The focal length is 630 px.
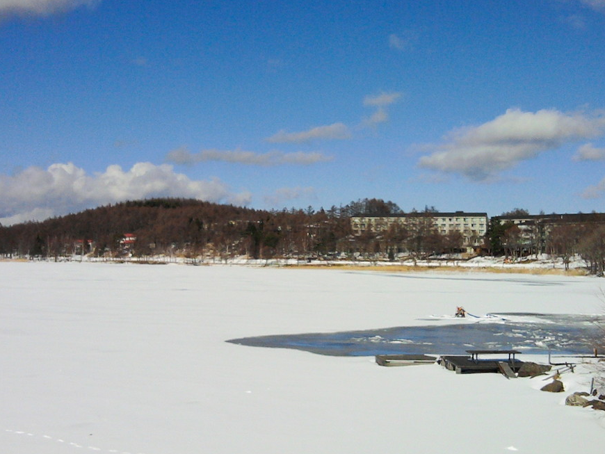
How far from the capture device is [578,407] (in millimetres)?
9930

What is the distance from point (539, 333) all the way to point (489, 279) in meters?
36.9

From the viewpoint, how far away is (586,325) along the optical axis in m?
22.8

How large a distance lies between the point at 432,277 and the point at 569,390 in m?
50.3

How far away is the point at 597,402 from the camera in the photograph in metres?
9.81

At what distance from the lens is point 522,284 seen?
49634mm

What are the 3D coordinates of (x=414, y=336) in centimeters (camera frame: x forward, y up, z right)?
(1955, -338, 347)

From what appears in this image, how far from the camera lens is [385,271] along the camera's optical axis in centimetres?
7539

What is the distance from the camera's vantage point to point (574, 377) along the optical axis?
454 inches

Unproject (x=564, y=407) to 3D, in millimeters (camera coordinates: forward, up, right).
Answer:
(9986, -2837, 4113)

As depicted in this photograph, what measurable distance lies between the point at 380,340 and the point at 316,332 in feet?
8.13

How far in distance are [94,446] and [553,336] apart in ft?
53.1

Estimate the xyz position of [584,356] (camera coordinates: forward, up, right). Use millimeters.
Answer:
(14631, -2978, 6500)

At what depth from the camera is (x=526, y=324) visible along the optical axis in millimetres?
23357

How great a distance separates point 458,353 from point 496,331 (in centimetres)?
565

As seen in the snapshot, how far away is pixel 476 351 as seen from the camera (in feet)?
47.3

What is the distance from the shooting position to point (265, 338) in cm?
1844

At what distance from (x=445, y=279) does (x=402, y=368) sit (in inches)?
1781
